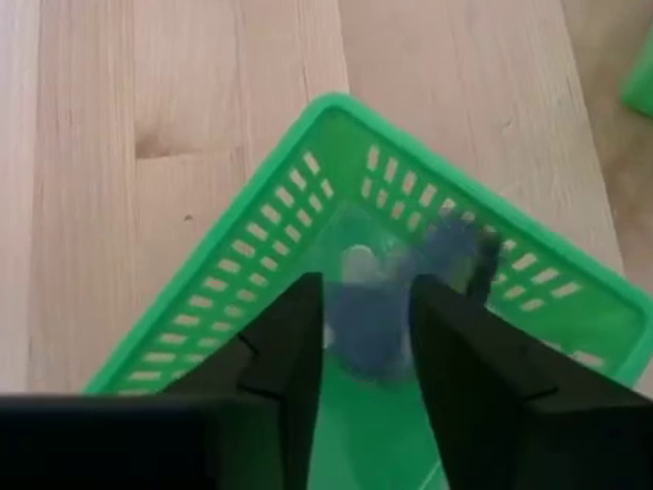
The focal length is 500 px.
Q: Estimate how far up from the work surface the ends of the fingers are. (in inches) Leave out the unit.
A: 3.3
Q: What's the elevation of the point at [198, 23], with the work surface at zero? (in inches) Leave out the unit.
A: 0.0
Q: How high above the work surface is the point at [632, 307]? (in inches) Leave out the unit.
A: 2.3
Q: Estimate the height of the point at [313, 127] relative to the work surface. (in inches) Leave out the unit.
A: 2.4
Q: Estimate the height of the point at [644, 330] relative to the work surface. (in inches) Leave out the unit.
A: 2.4
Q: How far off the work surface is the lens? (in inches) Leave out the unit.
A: 7.7
